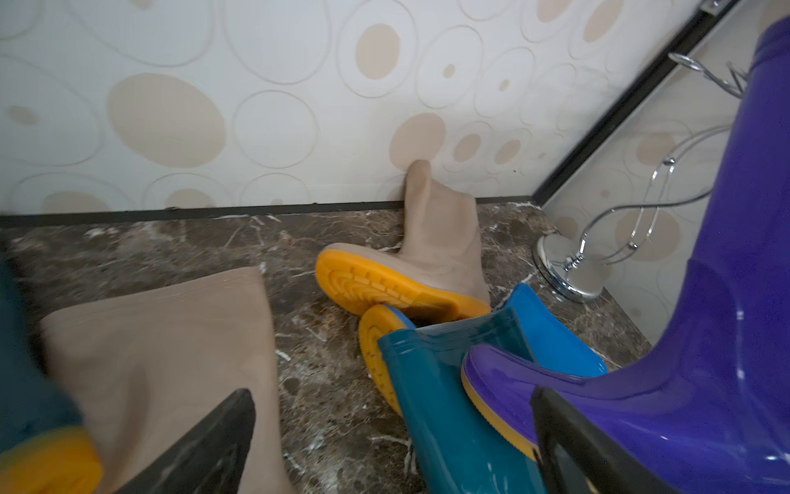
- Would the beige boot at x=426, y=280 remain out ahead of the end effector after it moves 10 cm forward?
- yes
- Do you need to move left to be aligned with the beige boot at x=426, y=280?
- no
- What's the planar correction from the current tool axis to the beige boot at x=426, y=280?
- 4.2 cm right, 9.5 cm down
